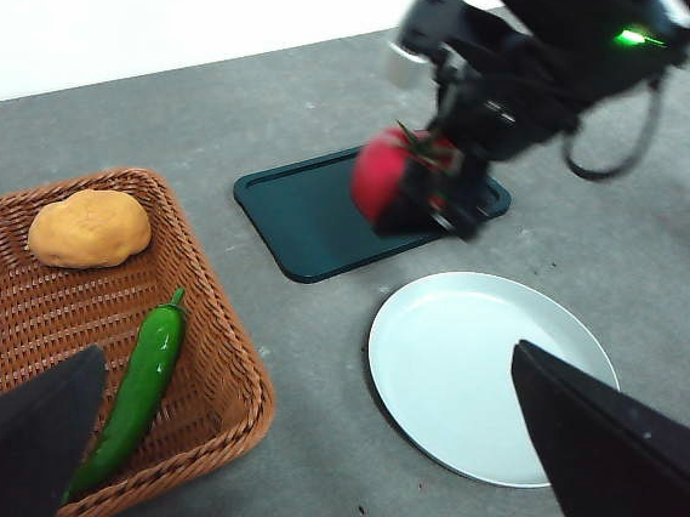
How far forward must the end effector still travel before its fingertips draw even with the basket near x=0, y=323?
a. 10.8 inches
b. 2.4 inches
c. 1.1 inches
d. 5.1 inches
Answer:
a. 10.8 inches
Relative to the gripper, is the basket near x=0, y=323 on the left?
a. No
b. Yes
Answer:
b. Yes
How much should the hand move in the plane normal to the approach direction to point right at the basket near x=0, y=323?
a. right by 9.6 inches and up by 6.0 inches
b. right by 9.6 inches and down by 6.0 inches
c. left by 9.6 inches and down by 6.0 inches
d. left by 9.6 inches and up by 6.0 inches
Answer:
c. left by 9.6 inches and down by 6.0 inches
